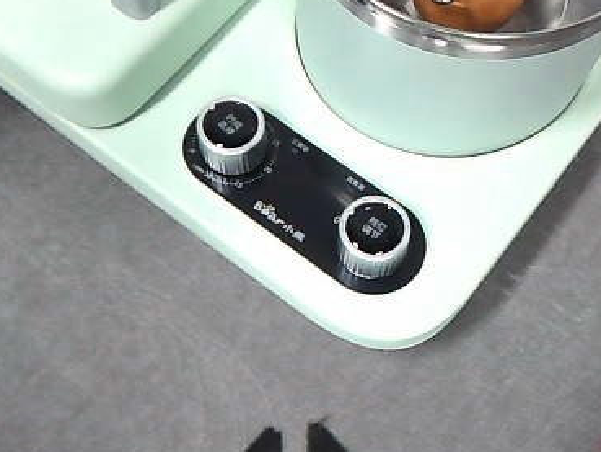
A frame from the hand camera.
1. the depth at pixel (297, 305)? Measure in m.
Roughly 0.347 m.
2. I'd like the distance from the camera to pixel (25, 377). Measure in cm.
Its depth is about 37.5 cm.
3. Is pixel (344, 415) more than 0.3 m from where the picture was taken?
Yes.
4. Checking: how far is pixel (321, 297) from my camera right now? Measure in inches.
The camera is 13.3 in from pixel (321, 297).
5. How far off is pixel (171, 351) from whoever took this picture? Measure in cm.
I'd say 38.2 cm.
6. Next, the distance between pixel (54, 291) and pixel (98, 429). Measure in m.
approx 0.081 m
